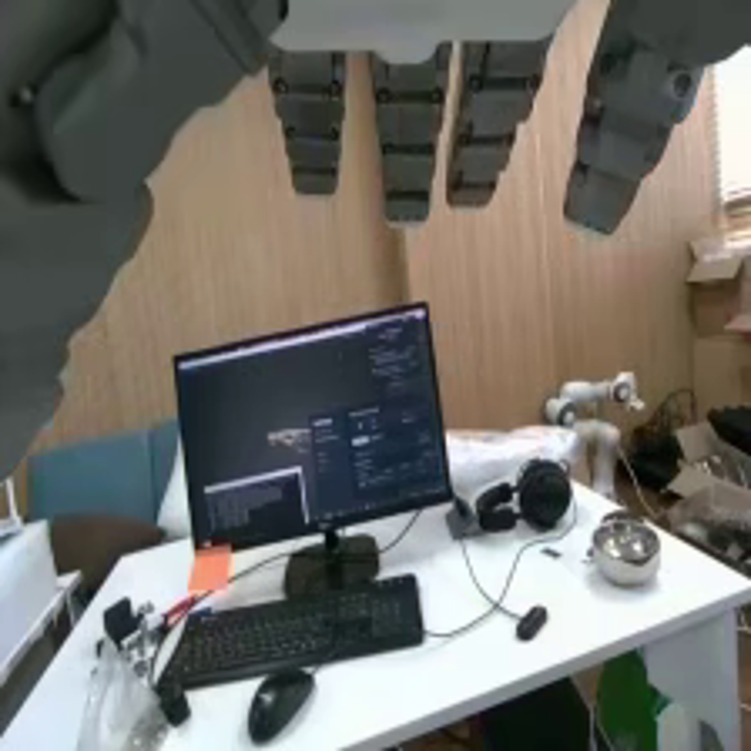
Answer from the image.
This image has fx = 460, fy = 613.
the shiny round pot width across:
10.3 cm
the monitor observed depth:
96.6 cm
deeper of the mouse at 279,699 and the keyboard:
the keyboard
